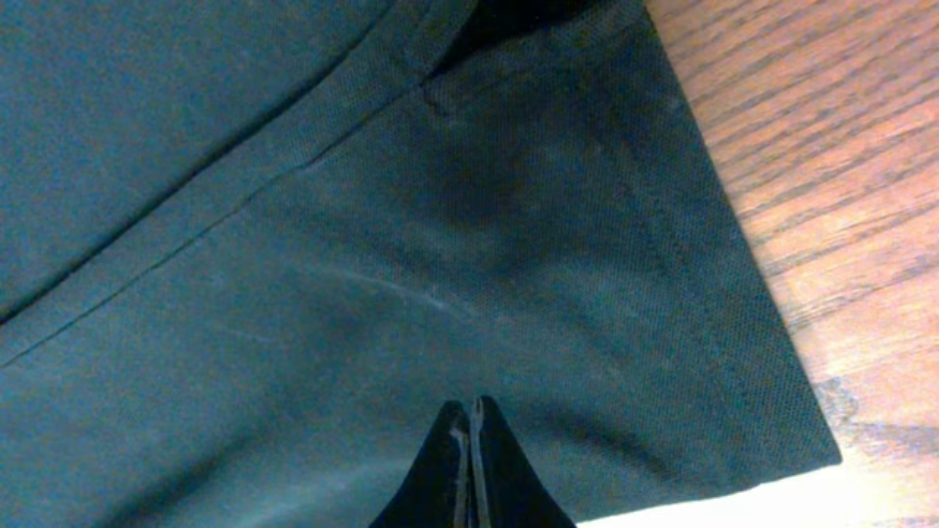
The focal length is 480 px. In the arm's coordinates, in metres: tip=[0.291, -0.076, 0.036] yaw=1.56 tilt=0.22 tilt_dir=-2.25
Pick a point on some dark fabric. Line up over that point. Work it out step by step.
Dark fabric: at (458, 239)
Going straight down, the gripper lands at: (494, 331)
Offset right in the image ≈ -0.010 m
Offset up in the image ≈ 0.028 m
Image right, in the arm's axes = (cos(yaw), sin(yaw)) = (cos(1.56), sin(1.56)) = (0.011, 1.000)
Image up, in the arm's axes = (-sin(yaw), cos(yaw)) = (-1.000, 0.011)
Move = offset right * image right + offset up * image up = -0.010 * (0.011, 1.000) + 0.028 * (-1.000, 0.011) = (-0.028, -0.010) m
Goal = tip + move = (0.291, -0.076) + (-0.028, -0.010) = (0.263, -0.086) m
Length of the move = sqrt((-0.028)^2 + (-0.010)^2) = 0.030 m
Lined up already (within 0.02 m)? 0.030 >= 0.02, so no
